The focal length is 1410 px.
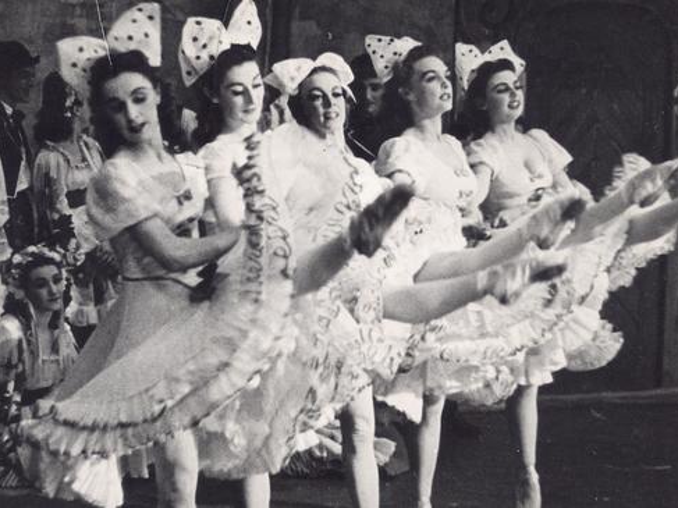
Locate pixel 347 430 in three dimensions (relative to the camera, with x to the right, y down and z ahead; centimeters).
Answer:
(4, 74, 594)

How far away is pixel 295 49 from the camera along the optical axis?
9453mm

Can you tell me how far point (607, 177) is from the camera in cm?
1069

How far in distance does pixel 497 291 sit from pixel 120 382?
131 cm

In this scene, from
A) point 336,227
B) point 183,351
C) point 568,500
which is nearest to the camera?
point 183,351

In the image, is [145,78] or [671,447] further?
[671,447]

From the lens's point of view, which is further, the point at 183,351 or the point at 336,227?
the point at 336,227

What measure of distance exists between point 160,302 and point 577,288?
78.0 inches

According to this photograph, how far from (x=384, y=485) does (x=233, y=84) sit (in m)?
2.84

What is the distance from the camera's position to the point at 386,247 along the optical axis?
19.4 ft

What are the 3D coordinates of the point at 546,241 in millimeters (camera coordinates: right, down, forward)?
(779, -47, 5298)

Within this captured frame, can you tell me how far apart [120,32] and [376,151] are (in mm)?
2864

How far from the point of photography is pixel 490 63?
7.23 m

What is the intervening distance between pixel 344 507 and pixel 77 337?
6.06ft

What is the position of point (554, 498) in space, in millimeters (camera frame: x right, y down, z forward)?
(1135, 1289, 7428)

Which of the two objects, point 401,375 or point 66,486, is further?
point 401,375

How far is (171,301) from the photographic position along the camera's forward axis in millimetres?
5003

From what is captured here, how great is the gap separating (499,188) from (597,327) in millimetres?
878

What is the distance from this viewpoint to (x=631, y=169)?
642 cm

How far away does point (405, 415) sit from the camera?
6.43 m

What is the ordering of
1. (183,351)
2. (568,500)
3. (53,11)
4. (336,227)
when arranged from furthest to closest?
(53,11)
(568,500)
(336,227)
(183,351)

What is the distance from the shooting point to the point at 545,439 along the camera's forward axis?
9.32 meters

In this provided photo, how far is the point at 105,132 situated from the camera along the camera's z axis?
513 cm
